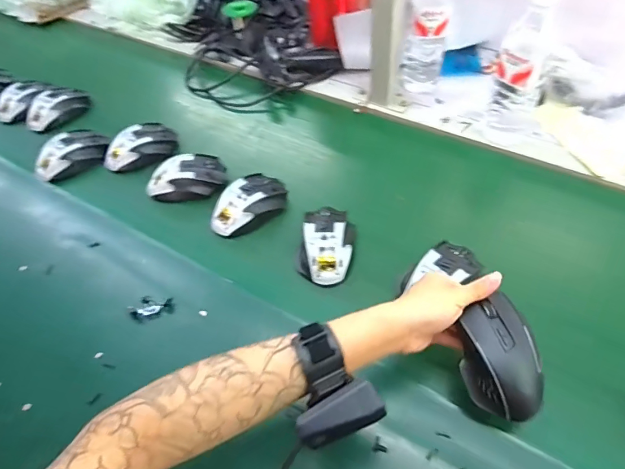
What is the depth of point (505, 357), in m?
0.38
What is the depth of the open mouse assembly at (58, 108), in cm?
79.4
